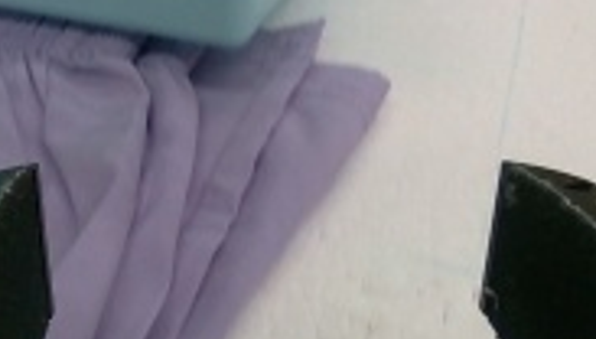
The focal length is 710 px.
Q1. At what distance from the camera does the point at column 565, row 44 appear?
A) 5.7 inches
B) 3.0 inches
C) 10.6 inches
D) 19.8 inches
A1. C)

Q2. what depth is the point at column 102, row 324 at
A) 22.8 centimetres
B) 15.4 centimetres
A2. B)

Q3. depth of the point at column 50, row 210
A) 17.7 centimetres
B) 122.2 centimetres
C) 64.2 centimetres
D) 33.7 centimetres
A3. A)

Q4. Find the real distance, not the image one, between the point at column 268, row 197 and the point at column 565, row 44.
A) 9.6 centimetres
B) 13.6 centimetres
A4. B)

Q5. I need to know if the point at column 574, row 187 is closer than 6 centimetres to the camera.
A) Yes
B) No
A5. B)

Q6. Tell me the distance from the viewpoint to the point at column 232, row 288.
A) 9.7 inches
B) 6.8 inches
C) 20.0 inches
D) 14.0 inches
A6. B)

